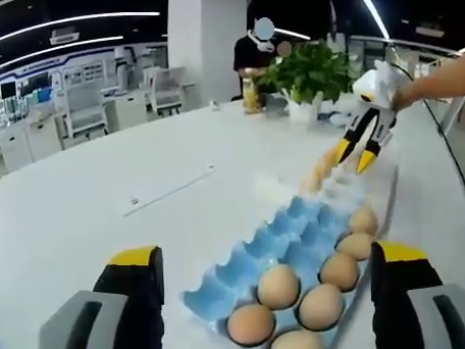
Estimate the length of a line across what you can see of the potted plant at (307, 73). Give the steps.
Actual size ≈ 22.6 cm
Endpoints: (290, 54), (329, 99)
Size in pixels = √((329 − 290)² + (99 − 54)²) = 60 px
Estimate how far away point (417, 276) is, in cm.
6.1
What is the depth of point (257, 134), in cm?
72.6
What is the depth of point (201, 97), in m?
2.973
